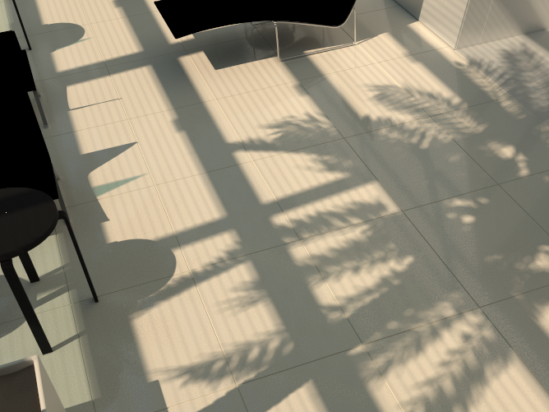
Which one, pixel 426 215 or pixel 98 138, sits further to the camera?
pixel 98 138

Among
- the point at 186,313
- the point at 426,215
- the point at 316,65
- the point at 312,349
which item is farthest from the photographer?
the point at 316,65

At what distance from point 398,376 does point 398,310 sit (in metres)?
0.56

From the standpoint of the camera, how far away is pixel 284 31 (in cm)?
809

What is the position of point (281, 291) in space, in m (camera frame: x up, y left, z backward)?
(-0.57, -0.05, -4.80)

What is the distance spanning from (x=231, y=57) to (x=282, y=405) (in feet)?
14.9

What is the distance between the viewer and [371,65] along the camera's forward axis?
732 centimetres

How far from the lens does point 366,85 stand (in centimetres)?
700

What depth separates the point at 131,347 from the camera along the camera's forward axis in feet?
14.8

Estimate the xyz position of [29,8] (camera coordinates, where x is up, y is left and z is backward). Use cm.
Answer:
(222, 281, -909)

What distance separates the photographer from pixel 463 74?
7.04 m

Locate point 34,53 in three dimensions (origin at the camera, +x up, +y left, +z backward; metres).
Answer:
(1.54, 2.49, -8.10)

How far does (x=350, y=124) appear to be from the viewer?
6463 mm

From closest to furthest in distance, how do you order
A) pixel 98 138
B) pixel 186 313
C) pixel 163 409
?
pixel 163 409, pixel 186 313, pixel 98 138

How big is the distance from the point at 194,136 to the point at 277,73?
1286 millimetres

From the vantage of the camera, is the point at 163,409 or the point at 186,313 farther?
the point at 186,313

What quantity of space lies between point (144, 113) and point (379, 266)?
301 centimetres

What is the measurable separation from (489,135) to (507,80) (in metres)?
0.99

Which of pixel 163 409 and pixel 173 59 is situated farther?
pixel 173 59

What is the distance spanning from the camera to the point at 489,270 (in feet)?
15.7

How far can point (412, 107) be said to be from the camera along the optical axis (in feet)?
21.7

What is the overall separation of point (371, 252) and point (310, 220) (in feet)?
1.92

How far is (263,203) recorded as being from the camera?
5628mm
